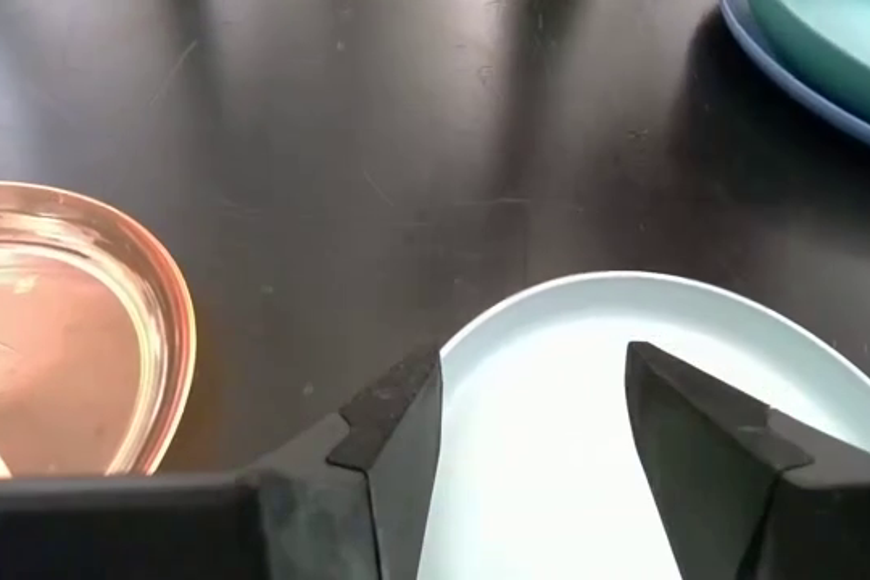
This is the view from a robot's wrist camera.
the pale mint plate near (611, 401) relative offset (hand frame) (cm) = right: 3.5, down: 4.5, forward: 6.2
